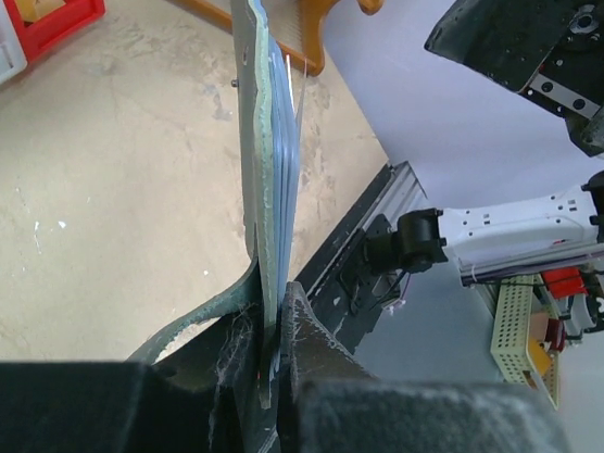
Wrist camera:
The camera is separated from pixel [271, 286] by 0.11 meters.
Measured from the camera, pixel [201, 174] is 0.54 meters away.
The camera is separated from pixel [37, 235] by 0.38 meters.
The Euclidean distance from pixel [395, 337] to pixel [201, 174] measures 0.44 meters.
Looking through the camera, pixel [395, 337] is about 0.74 meters away.
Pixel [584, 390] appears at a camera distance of 2.85 meters.
